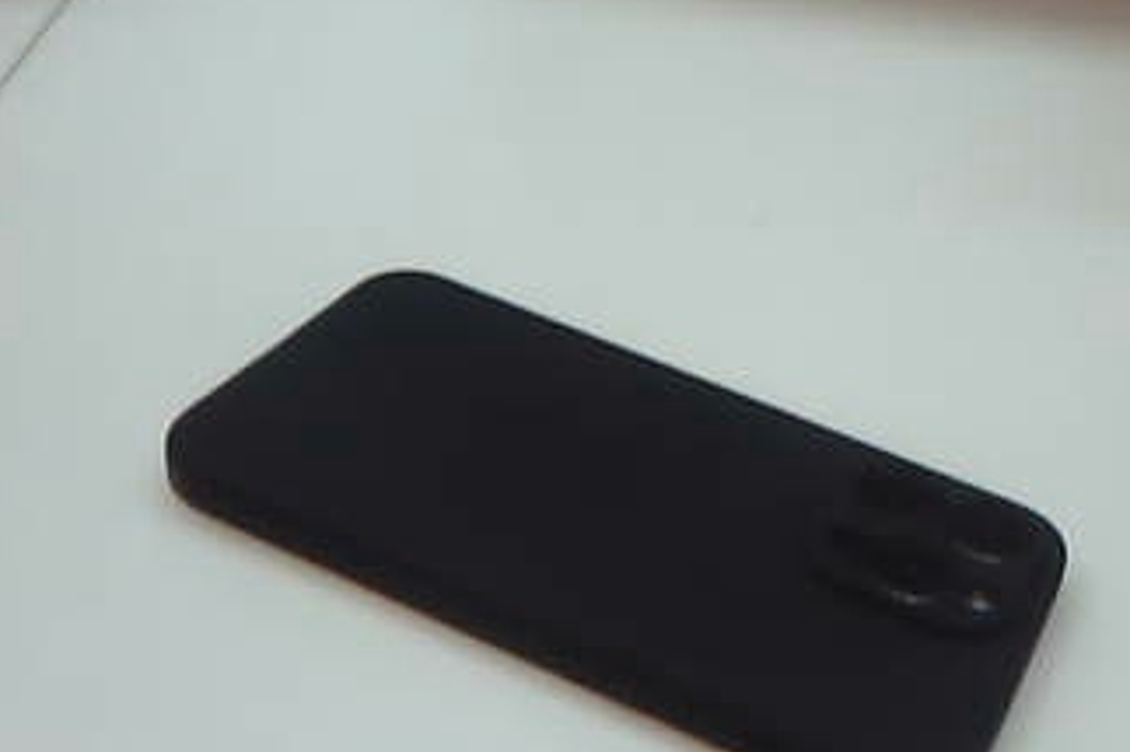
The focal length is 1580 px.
- Estimate the actual length of the black phone @ (774, 585). (Unit: centimeters) A rough figure will do. Write numbers in words.
- Sixteen centimetres
